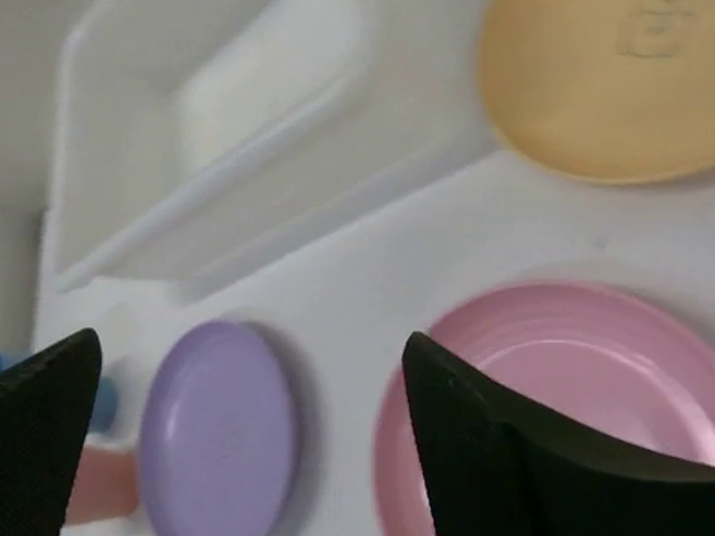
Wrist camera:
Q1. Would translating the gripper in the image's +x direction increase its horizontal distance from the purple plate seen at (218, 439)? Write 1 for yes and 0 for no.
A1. 1

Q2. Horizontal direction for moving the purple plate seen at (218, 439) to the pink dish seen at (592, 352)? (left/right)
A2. right

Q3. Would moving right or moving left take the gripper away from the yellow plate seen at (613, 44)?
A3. left

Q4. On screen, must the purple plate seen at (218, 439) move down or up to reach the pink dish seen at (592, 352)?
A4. up

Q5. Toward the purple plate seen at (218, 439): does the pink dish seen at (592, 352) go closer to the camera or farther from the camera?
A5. farther

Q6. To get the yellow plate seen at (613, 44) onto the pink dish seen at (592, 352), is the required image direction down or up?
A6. down

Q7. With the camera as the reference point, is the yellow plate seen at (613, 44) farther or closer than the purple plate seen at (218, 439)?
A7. closer

